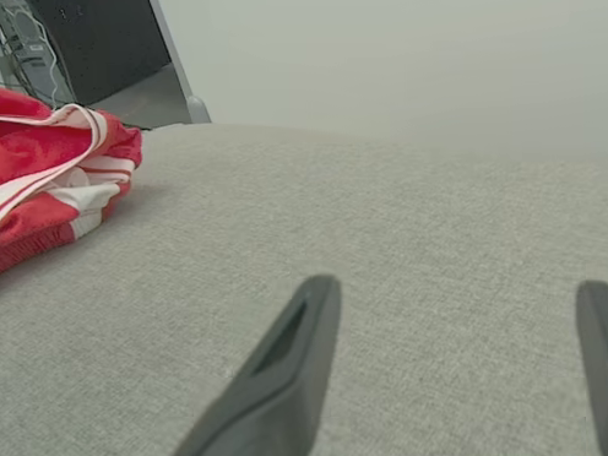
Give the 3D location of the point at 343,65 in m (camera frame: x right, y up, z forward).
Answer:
(0.056, 0.224, 0.851)

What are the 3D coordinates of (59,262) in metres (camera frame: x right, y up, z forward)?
(-0.135, -0.021, 0.386)

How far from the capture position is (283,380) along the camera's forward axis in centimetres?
8.5

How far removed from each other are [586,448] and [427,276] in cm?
12.0

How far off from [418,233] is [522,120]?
43.3cm

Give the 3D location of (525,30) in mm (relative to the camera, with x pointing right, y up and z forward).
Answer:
(236, 218, 625)

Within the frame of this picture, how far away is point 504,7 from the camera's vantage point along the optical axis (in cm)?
63.2

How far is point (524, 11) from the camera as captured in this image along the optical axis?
0.619 metres

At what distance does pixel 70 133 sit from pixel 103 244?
71 mm

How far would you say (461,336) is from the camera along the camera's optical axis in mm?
231

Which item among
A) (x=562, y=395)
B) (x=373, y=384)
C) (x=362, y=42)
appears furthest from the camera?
(x=362, y=42)

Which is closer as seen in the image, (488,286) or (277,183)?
(488,286)

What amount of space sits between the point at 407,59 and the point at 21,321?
0.566m

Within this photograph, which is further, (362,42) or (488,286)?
(362,42)

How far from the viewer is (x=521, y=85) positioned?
660 millimetres

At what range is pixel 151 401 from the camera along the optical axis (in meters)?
0.253

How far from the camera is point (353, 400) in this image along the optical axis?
0.218 meters

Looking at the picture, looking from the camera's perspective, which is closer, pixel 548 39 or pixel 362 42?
pixel 548 39

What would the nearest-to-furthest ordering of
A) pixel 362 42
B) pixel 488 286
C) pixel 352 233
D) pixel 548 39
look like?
pixel 488 286 < pixel 352 233 < pixel 548 39 < pixel 362 42

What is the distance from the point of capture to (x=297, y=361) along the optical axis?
3.48 inches

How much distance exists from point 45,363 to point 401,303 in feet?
0.526

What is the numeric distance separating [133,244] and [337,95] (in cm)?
56.2

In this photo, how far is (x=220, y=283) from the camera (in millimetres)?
318
